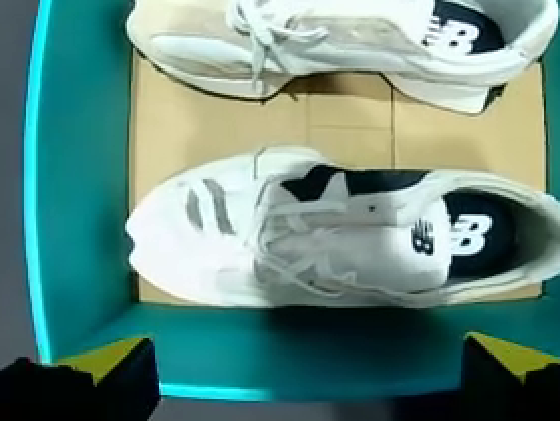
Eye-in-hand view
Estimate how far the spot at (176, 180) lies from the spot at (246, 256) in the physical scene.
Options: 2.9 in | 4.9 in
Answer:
2.9 in
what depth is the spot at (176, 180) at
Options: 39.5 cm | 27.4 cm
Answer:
27.4 cm
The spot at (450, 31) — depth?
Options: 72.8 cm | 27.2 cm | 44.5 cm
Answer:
27.2 cm
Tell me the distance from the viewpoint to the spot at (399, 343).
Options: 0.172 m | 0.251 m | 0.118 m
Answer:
0.251 m
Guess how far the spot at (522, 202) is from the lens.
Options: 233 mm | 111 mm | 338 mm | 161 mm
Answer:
233 mm
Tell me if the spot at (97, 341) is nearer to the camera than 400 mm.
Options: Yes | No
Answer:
Yes
